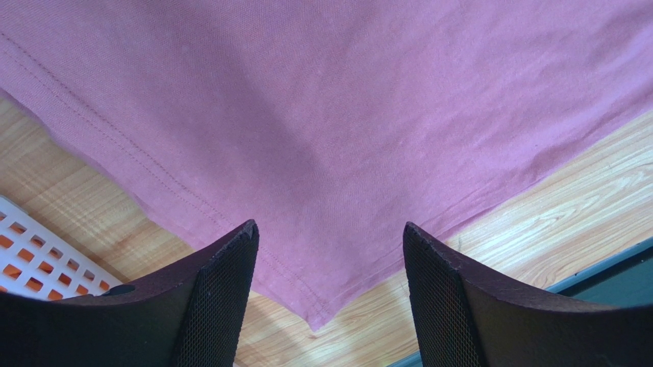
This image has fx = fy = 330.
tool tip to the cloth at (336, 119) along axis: 0.072 metres
